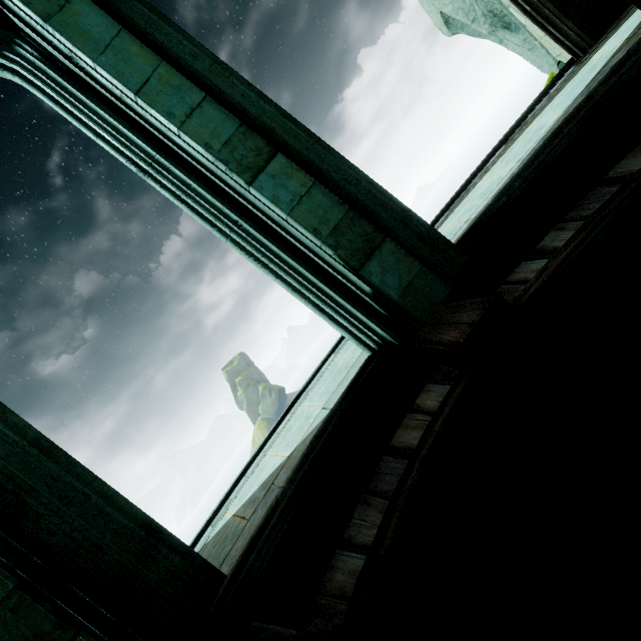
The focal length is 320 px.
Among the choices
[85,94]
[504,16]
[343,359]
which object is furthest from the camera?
[504,16]

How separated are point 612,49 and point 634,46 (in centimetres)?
134

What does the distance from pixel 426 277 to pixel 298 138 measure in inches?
68.8

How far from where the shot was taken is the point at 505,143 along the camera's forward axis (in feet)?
18.9

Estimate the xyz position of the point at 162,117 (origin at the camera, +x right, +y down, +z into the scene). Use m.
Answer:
(-1.35, -1.74, 2.75)

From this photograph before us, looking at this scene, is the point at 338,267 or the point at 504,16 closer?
the point at 338,267

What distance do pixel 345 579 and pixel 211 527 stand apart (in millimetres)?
3703

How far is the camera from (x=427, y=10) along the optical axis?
345 inches

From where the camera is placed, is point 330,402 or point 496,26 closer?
point 330,402

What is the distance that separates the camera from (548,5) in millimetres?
4617

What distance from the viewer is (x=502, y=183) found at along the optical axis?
367 cm

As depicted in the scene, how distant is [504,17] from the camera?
6699 millimetres

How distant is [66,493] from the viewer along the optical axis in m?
2.16

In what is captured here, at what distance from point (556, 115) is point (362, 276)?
3.14m

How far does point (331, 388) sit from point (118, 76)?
3839mm

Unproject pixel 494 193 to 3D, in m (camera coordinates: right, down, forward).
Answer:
(2.00, -1.45, 3.68)

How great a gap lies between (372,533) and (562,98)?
5.35 metres

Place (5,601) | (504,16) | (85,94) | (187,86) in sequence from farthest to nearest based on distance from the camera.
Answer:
(504,16)
(85,94)
(187,86)
(5,601)

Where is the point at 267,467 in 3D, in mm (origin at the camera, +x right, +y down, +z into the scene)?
(-713, 1990, 4348)

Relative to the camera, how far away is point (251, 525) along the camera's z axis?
118 inches

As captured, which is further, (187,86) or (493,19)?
(493,19)

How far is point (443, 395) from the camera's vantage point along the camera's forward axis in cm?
275

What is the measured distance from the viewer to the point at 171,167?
3.12 m
